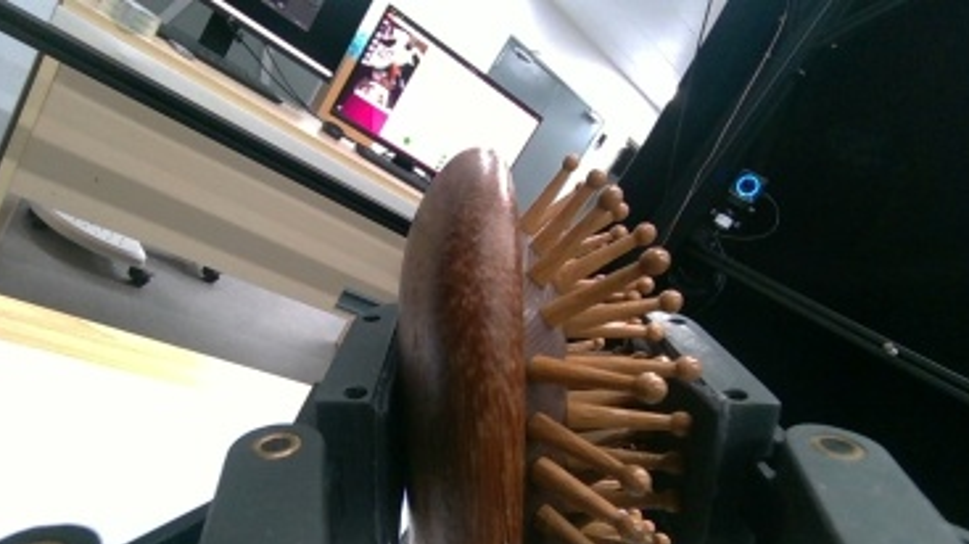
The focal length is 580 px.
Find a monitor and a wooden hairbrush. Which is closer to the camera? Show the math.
Monitor: at (415, 101), depth ≈ 178.4 cm
Wooden hairbrush: at (542, 423), depth ≈ 8.4 cm
Compare the depths: 8.4 < 178.4
Answer: wooden hairbrush
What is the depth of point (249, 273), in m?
1.514
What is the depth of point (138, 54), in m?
1.133
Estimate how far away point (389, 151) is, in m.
1.824
